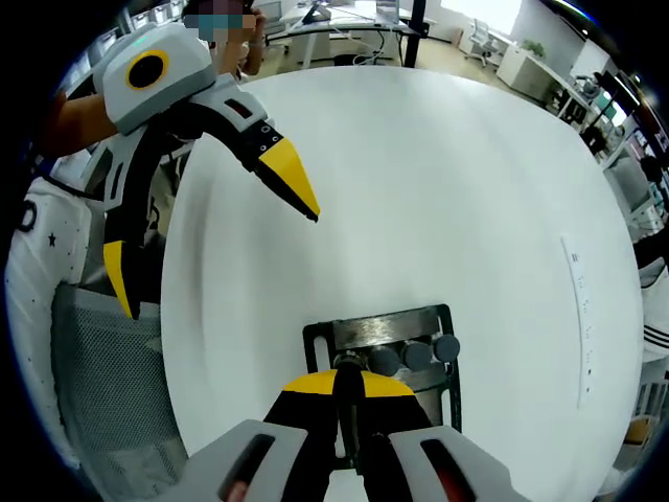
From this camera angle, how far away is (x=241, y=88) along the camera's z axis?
32.8 centimetres

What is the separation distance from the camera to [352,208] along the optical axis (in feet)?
0.76

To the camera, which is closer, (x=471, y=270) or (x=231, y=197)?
(x=471, y=270)

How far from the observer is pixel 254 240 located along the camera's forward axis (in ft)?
0.72

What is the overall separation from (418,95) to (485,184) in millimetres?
222

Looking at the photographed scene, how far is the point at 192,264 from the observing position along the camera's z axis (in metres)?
0.21

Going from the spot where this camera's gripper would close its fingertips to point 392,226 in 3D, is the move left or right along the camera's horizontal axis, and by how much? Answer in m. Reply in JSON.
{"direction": "right", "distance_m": 0.045}

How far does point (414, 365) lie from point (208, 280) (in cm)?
21.4

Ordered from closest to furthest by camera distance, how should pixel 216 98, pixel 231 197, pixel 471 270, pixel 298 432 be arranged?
pixel 298 432, pixel 216 98, pixel 471 270, pixel 231 197

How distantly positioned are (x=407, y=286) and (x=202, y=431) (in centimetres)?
28.2

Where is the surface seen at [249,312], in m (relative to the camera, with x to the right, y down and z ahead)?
(-0.094, 0.045, 0.199)

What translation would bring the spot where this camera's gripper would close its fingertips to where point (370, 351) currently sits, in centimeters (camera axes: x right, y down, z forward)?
(1.4, -0.2, 1.9)

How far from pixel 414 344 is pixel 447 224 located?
0.15 m

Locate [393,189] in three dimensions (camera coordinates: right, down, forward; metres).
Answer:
(0.055, -0.086, 0.237)

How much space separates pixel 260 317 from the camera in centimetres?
19.8

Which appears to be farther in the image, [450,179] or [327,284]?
[450,179]

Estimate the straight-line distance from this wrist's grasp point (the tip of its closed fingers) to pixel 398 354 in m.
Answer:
0.04

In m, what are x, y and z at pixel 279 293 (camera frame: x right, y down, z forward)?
(-0.063, 0.026, 0.204)

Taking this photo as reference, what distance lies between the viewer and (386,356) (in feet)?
0.42

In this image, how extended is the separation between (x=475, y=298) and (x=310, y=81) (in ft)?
1.52

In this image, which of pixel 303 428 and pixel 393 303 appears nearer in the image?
pixel 303 428

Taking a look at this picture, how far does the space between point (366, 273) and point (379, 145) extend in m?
0.17

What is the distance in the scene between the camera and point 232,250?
0.22m

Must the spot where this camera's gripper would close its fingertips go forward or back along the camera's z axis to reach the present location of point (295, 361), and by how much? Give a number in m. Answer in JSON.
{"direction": "forward", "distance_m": 0.061}

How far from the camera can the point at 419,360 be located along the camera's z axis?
0.13 m

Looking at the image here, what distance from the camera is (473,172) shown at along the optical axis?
25.0cm

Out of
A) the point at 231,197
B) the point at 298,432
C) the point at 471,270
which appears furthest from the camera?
the point at 231,197
